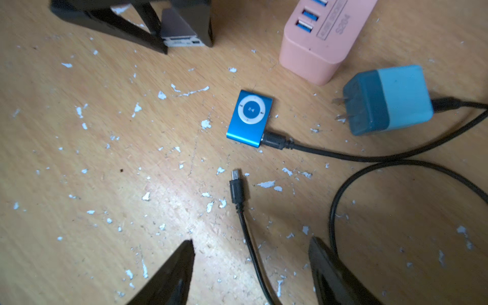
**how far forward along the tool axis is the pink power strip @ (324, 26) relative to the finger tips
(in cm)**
8.5 cm

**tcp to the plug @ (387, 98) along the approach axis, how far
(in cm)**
5.8 cm

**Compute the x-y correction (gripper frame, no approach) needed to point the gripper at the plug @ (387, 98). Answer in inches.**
Right: 3.7 in; up: 2.6 in

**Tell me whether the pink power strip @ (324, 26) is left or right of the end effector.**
Right

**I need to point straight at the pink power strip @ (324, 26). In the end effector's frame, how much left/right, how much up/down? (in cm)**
Right: 5.4 cm; up: 10.8 cm

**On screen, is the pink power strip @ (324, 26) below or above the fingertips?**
Above

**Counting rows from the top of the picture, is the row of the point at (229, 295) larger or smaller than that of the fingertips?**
Larger

